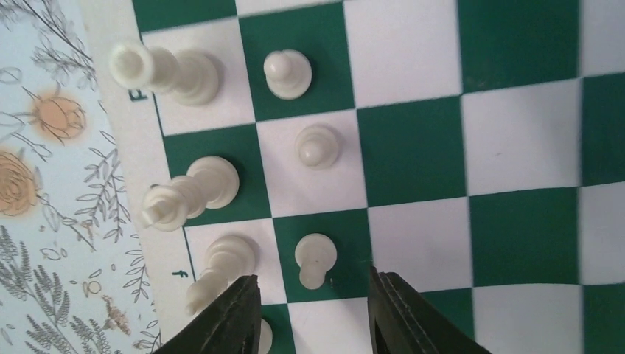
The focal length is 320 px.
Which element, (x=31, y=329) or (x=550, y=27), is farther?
(x=31, y=329)

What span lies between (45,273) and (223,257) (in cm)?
9.0

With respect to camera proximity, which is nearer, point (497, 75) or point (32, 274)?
point (497, 75)

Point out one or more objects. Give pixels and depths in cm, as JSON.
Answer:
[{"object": "board", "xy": [413, 147], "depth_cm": 11.5}, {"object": "upright white pawn", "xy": [315, 258], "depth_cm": 11.5}]

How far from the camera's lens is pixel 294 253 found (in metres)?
0.126

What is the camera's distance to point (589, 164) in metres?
0.111

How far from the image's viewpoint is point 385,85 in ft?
0.366

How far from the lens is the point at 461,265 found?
4.80 inches

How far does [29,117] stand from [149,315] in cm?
9.5

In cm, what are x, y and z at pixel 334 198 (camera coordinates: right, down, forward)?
(0.8, 0.7, 12.1)

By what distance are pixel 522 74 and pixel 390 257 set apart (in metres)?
0.080

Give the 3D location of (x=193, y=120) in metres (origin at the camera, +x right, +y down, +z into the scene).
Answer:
(-0.045, -0.022, 0.119)

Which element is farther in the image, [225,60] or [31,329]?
[31,329]

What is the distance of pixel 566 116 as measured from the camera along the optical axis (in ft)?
0.356

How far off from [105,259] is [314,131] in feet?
0.350

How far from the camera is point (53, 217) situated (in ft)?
0.437

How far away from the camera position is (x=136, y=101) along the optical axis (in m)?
0.120

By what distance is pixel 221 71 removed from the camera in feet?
0.377
